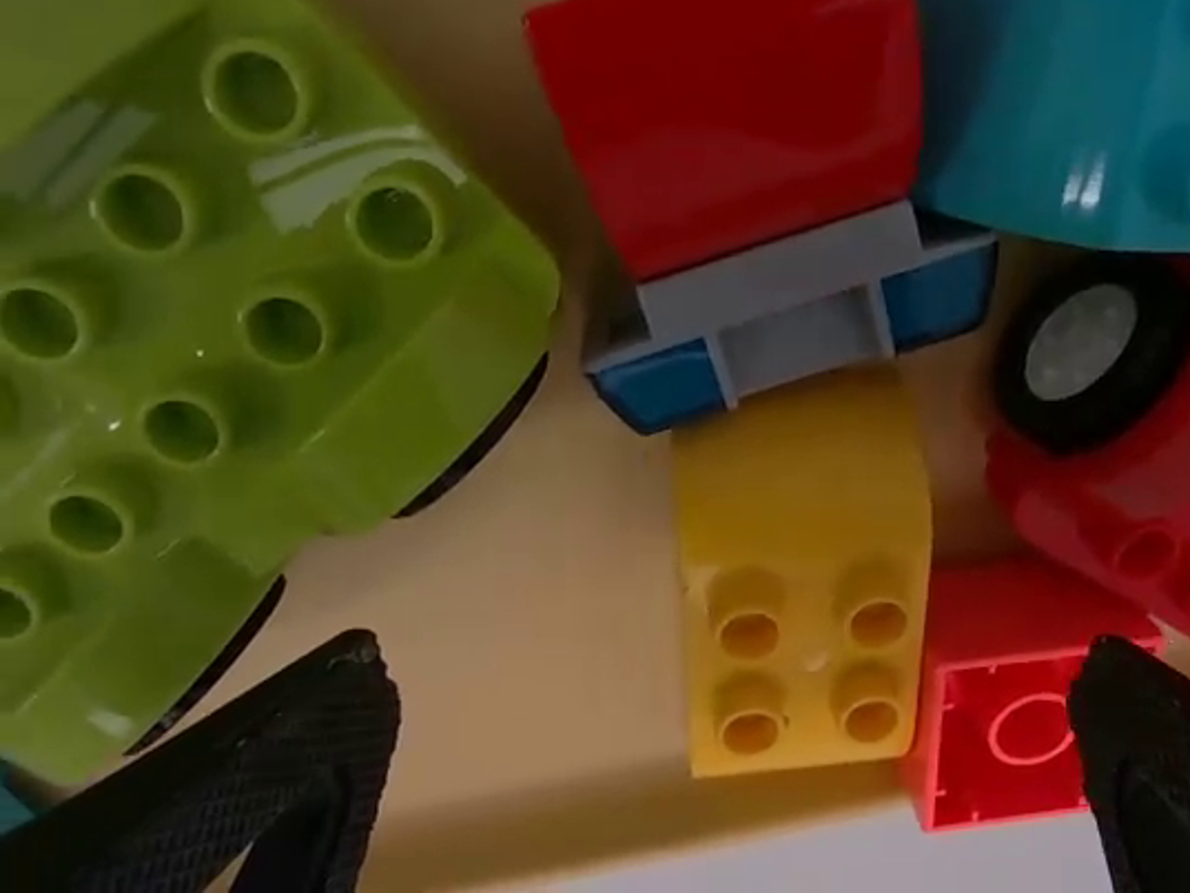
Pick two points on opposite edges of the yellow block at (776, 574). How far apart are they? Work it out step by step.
Real span ≈ 3.1 cm
Edge pixels: (682, 580), (929, 565)
Apparent span = √((929 − 682)² + (580 − 565)²) = 247 px
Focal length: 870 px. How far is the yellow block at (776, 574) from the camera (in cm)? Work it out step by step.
Distance from the camera = focal length × real span ÷ apparent span = 870 × 3.1 ÷ 247 = 10.9 cm
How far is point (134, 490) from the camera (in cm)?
9.0
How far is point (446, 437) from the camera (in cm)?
9.1
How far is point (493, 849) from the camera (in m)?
0.141
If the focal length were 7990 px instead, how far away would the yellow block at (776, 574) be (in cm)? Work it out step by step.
Distance from the camera = focal length × real span ÷ apparent span = 7990 × 3.1 ÷ 247 = 100.3 cm
